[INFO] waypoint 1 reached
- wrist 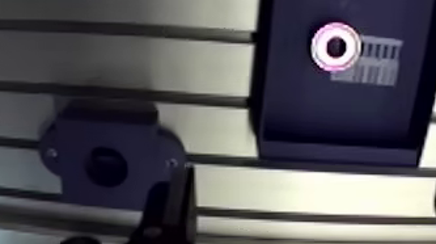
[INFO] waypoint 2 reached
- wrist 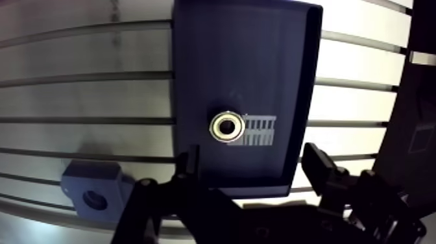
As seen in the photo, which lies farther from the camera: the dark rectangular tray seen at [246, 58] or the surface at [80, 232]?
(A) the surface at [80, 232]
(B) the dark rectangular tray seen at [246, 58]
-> A
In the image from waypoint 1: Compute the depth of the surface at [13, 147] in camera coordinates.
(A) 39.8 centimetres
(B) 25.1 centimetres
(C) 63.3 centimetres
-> A
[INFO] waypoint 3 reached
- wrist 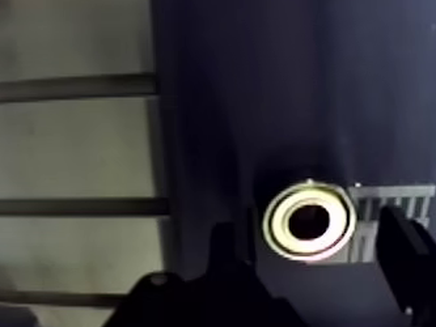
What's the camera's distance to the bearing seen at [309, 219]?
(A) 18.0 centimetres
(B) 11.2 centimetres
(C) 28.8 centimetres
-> A
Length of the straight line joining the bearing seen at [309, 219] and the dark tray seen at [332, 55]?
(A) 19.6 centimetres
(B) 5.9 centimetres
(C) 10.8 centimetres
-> B
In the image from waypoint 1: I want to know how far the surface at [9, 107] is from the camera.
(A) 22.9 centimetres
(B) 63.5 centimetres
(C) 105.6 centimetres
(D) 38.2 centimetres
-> D
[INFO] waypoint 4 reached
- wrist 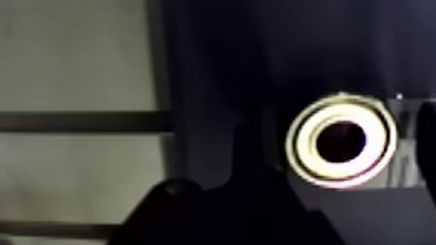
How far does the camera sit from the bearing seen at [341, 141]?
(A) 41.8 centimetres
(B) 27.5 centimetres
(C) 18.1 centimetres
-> C
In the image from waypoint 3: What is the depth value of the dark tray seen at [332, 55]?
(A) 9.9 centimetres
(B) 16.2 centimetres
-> B
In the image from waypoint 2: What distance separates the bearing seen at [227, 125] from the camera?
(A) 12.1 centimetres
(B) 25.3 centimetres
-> B
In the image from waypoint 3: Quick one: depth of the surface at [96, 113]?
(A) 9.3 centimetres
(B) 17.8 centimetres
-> B
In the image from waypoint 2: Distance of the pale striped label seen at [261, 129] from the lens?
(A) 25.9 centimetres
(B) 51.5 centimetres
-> A
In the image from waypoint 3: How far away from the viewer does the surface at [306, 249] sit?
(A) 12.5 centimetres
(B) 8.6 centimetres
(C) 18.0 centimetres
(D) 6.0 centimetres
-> C
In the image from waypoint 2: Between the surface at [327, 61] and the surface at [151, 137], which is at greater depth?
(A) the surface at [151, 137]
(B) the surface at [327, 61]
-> A
